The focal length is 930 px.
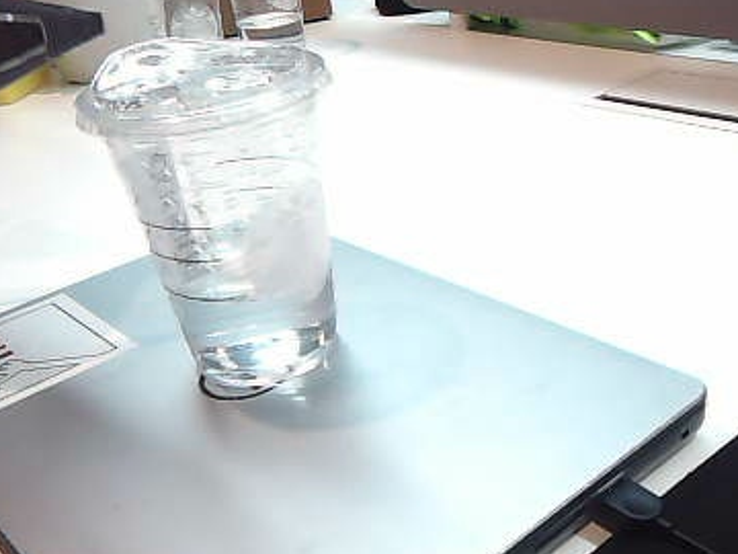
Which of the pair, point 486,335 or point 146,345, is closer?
point 486,335

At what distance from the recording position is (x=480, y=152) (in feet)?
2.255

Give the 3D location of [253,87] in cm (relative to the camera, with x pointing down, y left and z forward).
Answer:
(-6.7, 4.1, 34.1)

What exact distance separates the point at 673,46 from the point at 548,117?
216 millimetres

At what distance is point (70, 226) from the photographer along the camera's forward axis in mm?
667

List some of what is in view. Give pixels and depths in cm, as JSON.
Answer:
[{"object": "cup", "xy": [222, 193], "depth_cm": 34.7}]

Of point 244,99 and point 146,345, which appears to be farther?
point 146,345

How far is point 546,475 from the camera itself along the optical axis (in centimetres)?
31.6

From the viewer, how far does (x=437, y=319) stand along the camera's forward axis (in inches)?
16.88

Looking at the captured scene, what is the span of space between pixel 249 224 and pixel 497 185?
0.986 feet

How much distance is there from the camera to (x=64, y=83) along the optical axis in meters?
1.060

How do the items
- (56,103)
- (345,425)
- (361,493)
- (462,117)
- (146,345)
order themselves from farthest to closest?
(56,103)
(462,117)
(146,345)
(345,425)
(361,493)

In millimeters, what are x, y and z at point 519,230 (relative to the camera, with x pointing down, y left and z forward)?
(-28, -90, 554)

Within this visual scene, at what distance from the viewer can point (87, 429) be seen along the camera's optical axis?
1.282 ft

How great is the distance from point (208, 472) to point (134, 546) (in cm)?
4.1

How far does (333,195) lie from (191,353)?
0.243 metres

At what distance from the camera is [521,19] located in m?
0.984

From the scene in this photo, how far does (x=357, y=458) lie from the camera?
1.125ft
